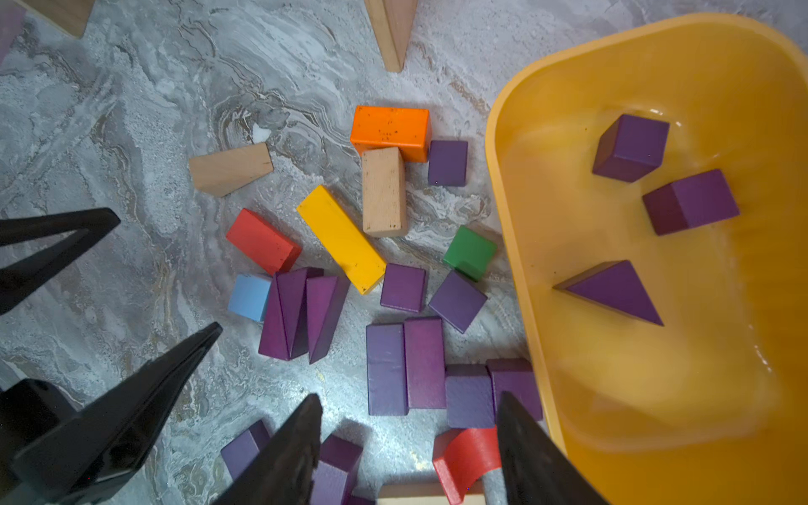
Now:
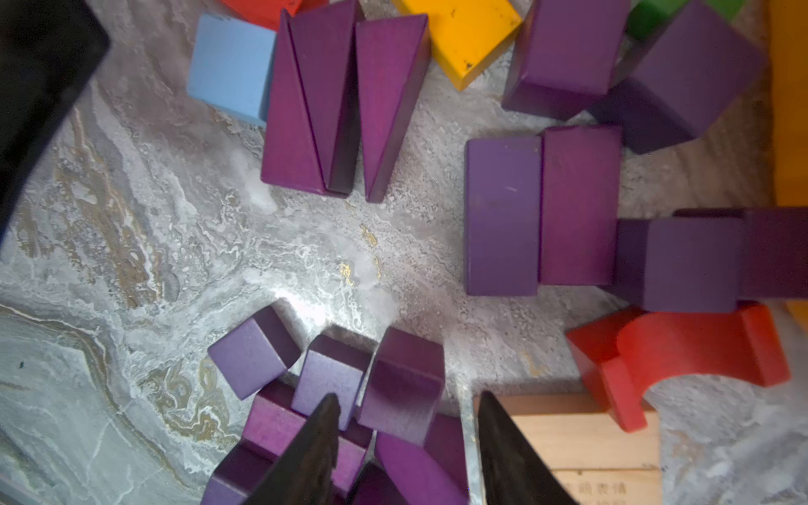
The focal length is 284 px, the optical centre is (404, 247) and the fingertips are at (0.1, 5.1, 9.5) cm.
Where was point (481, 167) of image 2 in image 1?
[373, 341]
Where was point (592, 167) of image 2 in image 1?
[429, 341]
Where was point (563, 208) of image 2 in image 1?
[416, 364]
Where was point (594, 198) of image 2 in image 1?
[431, 358]
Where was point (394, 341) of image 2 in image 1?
[330, 446]
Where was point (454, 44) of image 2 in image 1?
[356, 279]
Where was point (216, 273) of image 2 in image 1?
[231, 398]
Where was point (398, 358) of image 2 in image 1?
[330, 459]
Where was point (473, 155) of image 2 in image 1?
[368, 335]
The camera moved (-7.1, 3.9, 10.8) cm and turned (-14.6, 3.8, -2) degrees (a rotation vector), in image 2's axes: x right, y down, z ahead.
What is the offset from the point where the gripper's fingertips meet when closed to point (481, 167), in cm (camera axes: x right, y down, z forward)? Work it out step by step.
Match in image 1: (373, 341)
Lens distortion: small
Corrected for the turn = (373, 341) rotated by (14.6, -3.8, 2) degrees = (354, 265)
Disparity in x = 354 - 481 = -127 px
Pixels from centre = 354 - 404 = -50 px
Depth = (focal length * move right - pixels from centre * move ahead) / disparity = (284 * (-7.1) - (-50) * 10.8) / (-127) = (-2016.4 - (-540)) / (-127) = -1476.4 / (-127) = 11.6 cm
Right of the camera: about 3.2 cm
Down from the camera: about -3.1 cm
From the fingertips = (right, down, depth) - fingertips = (3.2, -3.1, 11.6) - (0.1, 5.1, 9.5) = (3.1, -8.2, 2.1) cm
Would the fingertips close on that exact spot? no
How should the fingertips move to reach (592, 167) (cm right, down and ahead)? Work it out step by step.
Match in image 1: (429, 341)
Lens distortion: small
Corrected for the turn = (429, 341) rotated by (14.6, -3.8, 2) degrees = (407, 266)
Disparity in x = 407 - 592 = -185 px
Pixels from centre = 407 - 404 = 3 px
Depth = (focal length * move right - pixels from centre * move ahead) / disparity = (284 * (-7.1) - 3 * 10.8) / (-185) = (-2016.4 - 32.4) / (-185) = -2048.8 / (-185) = 11.1 cm
Right of the camera: about 7.4 cm
Down from the camera: about -2.9 cm
From the fingertips = (right, down, depth) - fingertips = (7.4, -2.9, 11.1) - (0.1, 5.1, 9.5) = (7.3, -8.0, 1.6) cm
Would the fingertips close on that exact spot? no
